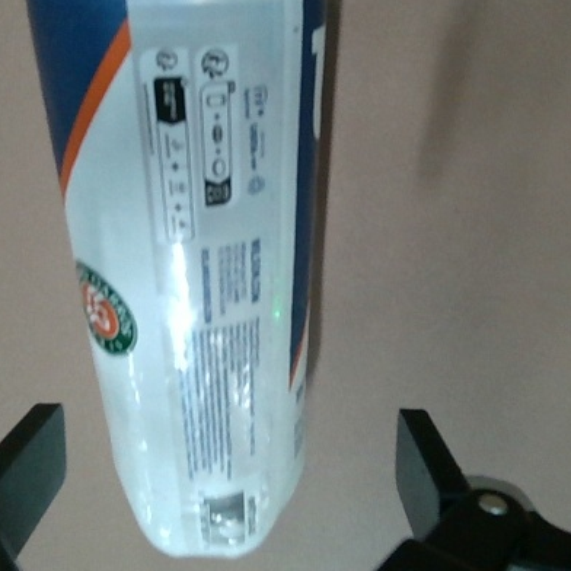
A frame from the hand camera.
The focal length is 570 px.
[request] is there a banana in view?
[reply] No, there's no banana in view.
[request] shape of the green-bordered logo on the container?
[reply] round or oval
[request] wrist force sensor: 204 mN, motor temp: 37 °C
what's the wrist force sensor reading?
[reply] The wrist force sensor reads 204 mN.
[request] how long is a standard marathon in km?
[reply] about 42.2 km
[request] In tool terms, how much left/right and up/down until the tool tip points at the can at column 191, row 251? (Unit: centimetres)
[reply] left 0.8 centimeters; up 5.9 centimeters
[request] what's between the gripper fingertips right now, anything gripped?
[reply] nothing gripped
